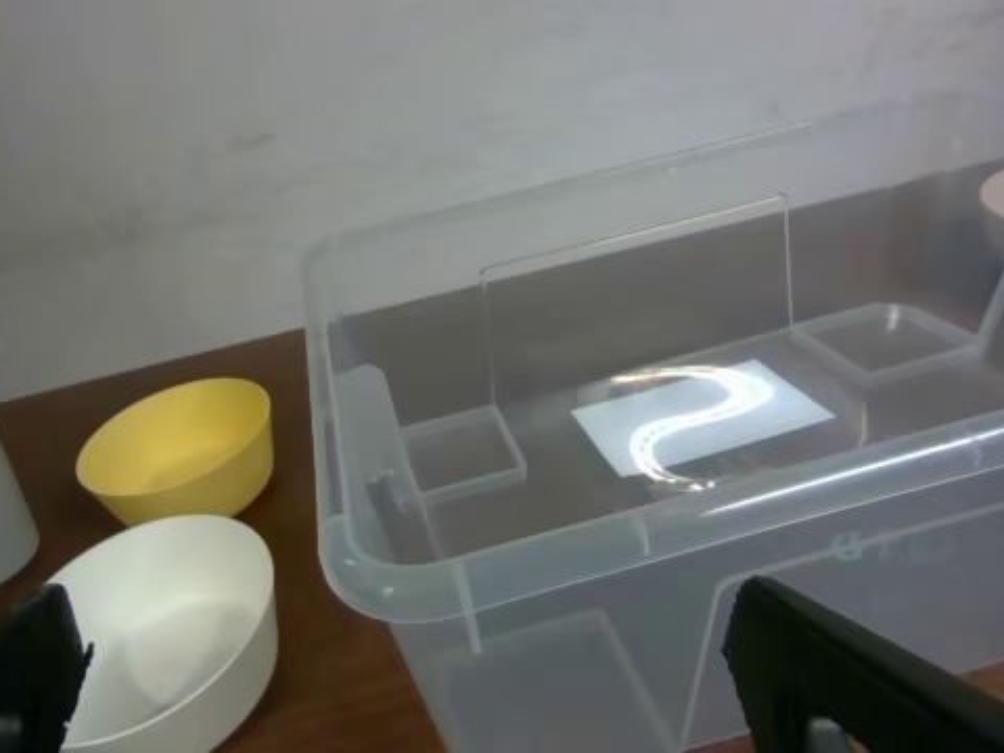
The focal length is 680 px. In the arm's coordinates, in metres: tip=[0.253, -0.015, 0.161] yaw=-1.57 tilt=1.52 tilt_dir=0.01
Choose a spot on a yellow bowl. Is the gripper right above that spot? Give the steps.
Yellow bowl: pixel (180, 452)
Spot straight below the gripper: below the image
Gap right in the image ≈ -0.187 m
Gap up in the image ≈ 0.299 m
Image right, in the arm's axes = (cos(yaw), sin(yaw)) = (cos(-1.57), sin(-1.57)) = (0.001, -1.000)
Image up, in the arm's axes = (-sin(yaw), cos(yaw)) = (1.000, 0.001)
Move = gap right * image right + gap up * image up = -0.187 * (0.001, -1.000) + 0.299 * (1.000, 0.001) = (0.299, 0.187) m
New position = tip + move = (0.253, -0.015) + (0.299, 0.187) = (0.552, 0.172) m
Length of the move = sqrt(0.299^2 + 0.187^2) = 0.353 m
Lined up (within 0.02 m)? 0.353 >= 0.02, so no
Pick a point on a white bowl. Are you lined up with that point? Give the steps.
White bowl: pixel (170, 588)
Spot straight below the gripper: below the image
Gap right in the image ≈ -0.155 m
Gap up in the image ≈ 0.177 m
Image right, in the arm's axes = (cos(yaw), sin(yaw)) = (cos(-1.57), sin(-1.57)) = (0.001, -1.000)
Image up, in the arm's axes = (-sin(yaw), cos(yaw)) = (1.000, 0.001)
Move = gap right * image right + gap up * image up = -0.155 * (0.001, -1.000) + 0.177 * (1.000, 0.001) = (0.177, 0.155) m
New position = tip + move = (0.253, -0.015) + (0.177, 0.155) = (0.430, 0.140) m
Length of the move = sqrt(0.177^2 + 0.155^2) = 0.235 m
Lined up (within 0.02 m)? 0.235 >= 0.02, so no
